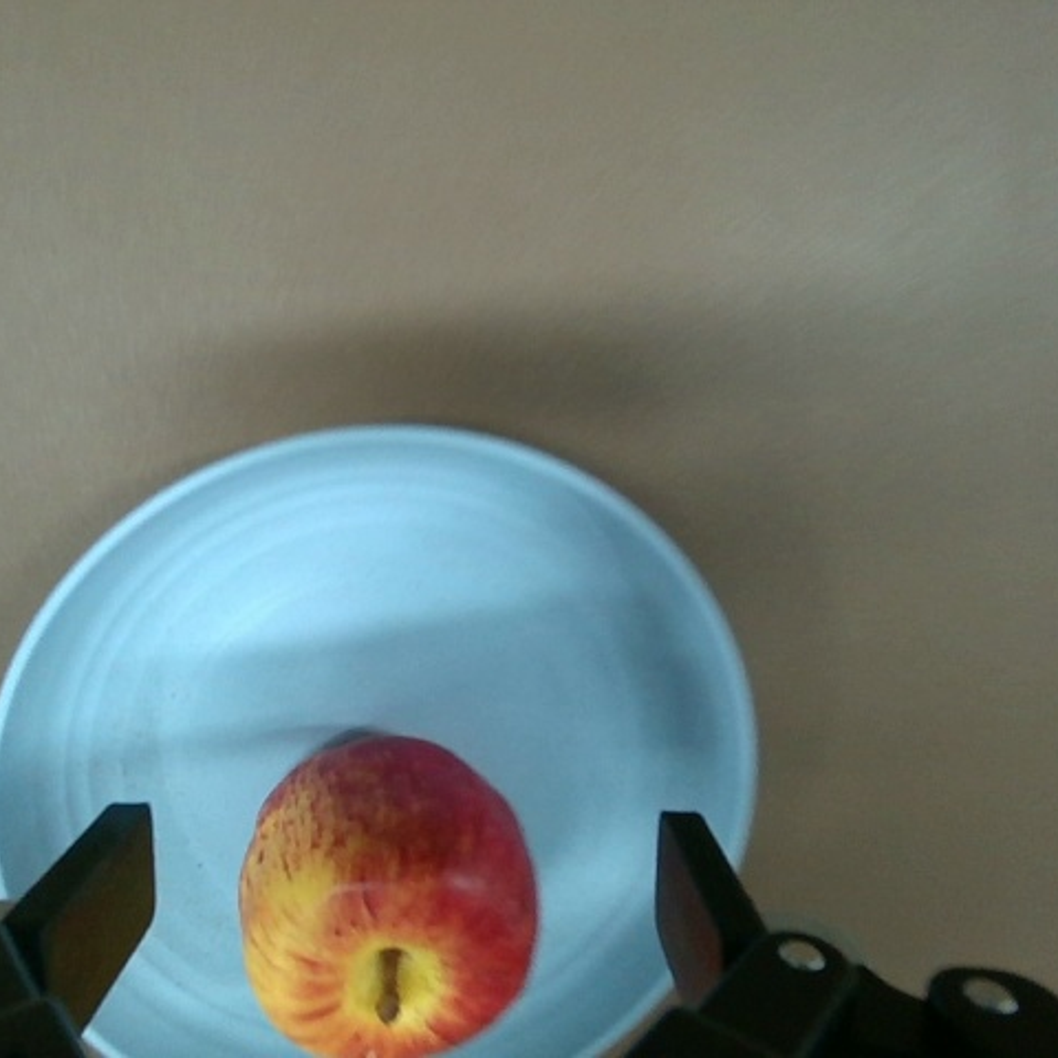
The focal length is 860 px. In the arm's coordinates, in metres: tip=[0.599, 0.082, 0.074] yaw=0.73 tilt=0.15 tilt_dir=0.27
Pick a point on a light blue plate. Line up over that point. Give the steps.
Light blue plate: pixel (441, 585)
Going straight down, the gripper lands at: (394, 772)
Gap right in the image ≈ 0.016 m
Gap up in the image ≈ 0.038 m
Image right, in the arm's axes = (cos(yaw), sin(yaw)) = (cos(0.73), sin(0.73)) = (0.745, 0.667)
Image up, in the arm's axes = (-sin(yaw), cos(yaw)) = (-0.667, 0.745)
Move = gap right × image right + gap up × image up = 0.016 × (0.745, 0.667) + 0.038 × (-0.667, 0.745) = (-0.013, 0.039) m
Goal = tip + move = (0.599, 0.082) + (-0.013, 0.039) = (0.586, 0.121) m
Length of the move = √((-0.013)² + 0.039²) = 0.041 m
Lined up to begin with (within 0.02 m)? 0.041 ≥ 0.02, so no
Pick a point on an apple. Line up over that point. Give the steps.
Apple: pixel (389, 887)
Going straight down, the gripper lands at: (394, 772)
Gap right in the image ≈ -0.003 m
Gap up in the image ≈ -0.016 m
Image right, in the arm's axes = (cos(yaw), sin(yaw)) = (cos(0.73), sin(0.73)) = (0.745, 0.667)
Image up, in the arm's axes = (-sin(yaw), cos(yaw)) = (-0.667, 0.745)
Move = gap right × image right + gap up × image up = -0.003 × (0.745, 0.667) + (-0.016) × (-0.667, 0.745) = (0.008, -0.014) m
Goal = tip + move = (0.599, 0.082) + (0.008, -0.014) = (0.607, 0.068) m
Length of the move = √(0.008² + (-0.014)²) = 0.016 m
Lined up to begin with (within 0.02 m)? 0.016 < 0.02, so yes
